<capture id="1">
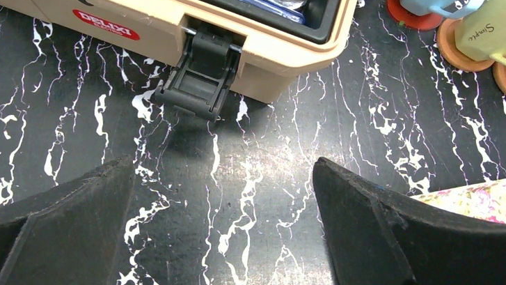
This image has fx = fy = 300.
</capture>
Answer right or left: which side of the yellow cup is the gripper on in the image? left
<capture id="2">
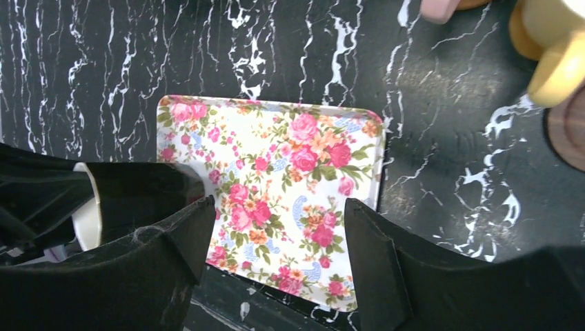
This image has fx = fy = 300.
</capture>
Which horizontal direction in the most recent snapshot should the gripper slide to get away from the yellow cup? left
